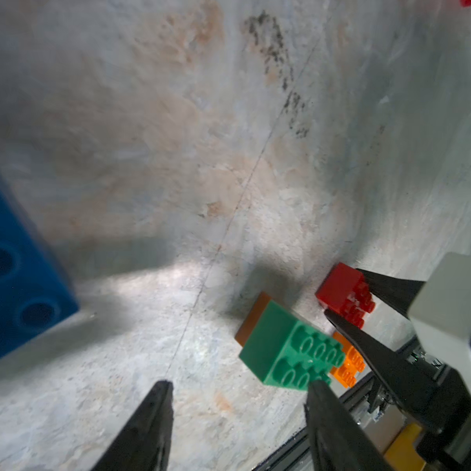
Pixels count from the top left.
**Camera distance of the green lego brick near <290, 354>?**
Approx. 12.8 centimeters

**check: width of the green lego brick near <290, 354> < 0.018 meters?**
No

